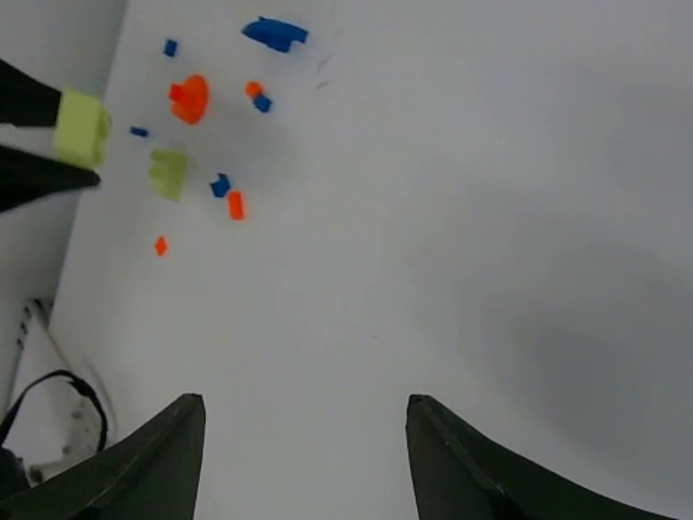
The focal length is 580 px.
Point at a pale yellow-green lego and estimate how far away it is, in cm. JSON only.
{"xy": [82, 127], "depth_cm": 29.3}
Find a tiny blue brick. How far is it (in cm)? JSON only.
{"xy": [222, 186], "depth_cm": 52.2}
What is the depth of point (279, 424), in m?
0.471
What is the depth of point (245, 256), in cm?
50.2
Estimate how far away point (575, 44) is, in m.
0.303
